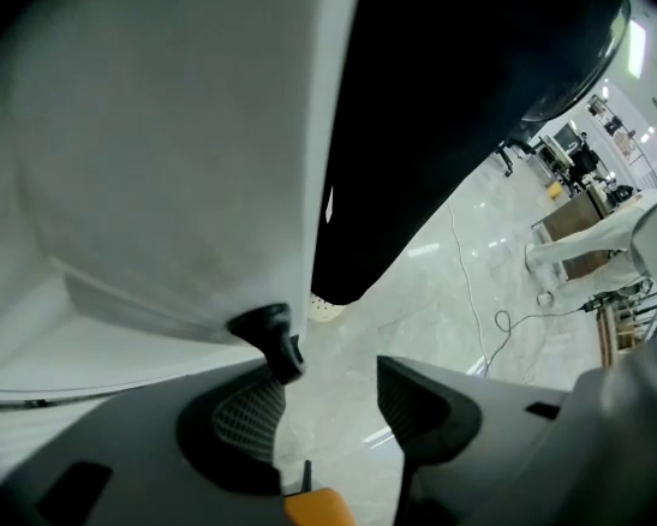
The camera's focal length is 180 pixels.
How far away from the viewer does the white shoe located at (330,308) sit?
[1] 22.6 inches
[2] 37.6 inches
1
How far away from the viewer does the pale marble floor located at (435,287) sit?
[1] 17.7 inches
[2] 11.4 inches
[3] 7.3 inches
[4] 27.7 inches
4
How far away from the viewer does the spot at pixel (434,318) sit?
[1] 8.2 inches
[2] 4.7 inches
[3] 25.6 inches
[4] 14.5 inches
3
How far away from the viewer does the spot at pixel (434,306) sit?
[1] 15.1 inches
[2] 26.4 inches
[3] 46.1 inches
2
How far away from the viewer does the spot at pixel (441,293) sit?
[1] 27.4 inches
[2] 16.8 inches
1
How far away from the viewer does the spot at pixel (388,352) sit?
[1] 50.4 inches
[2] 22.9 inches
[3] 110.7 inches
2
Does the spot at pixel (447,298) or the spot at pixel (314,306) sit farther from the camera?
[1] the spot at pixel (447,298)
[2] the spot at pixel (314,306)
1
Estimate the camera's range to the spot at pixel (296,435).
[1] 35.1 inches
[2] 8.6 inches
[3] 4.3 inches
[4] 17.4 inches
4
